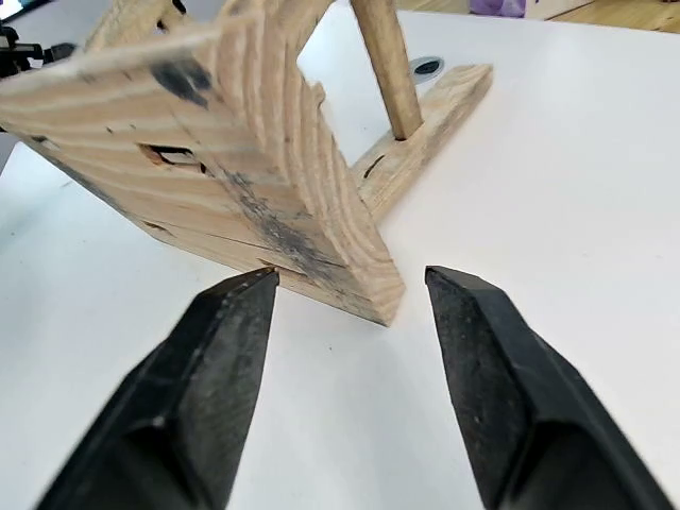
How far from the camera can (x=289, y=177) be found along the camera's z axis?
9.3 centimetres

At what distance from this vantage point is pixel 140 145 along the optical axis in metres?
0.118

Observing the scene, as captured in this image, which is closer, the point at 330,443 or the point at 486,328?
the point at 486,328

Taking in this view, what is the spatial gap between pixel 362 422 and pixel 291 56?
0.143 meters

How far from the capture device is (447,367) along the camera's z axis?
3.31 inches

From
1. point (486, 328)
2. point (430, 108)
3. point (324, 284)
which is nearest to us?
point (486, 328)

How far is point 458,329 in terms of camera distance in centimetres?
7.7

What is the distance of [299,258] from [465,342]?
0.311 ft

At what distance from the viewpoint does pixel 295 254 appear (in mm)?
148

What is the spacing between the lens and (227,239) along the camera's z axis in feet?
0.588

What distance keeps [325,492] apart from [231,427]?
0.306 feet

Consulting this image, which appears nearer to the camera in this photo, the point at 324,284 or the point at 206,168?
the point at 206,168

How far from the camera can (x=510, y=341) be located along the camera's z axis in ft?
0.196

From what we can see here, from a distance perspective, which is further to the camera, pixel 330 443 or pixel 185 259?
pixel 185 259

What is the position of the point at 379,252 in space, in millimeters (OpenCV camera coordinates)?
(16, -7, 150)

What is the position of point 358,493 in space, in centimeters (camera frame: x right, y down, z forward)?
(0.5, 9.3, 13.3)

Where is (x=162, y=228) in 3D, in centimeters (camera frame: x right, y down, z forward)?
(-13.8, -2.9, 24.1)

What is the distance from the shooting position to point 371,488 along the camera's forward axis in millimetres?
133

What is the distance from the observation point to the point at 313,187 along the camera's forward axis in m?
0.102

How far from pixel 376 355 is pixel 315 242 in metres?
0.074

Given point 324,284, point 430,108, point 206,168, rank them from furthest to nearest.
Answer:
1. point 430,108
2. point 324,284
3. point 206,168

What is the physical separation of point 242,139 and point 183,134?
0.025 metres

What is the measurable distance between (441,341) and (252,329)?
0.051 m
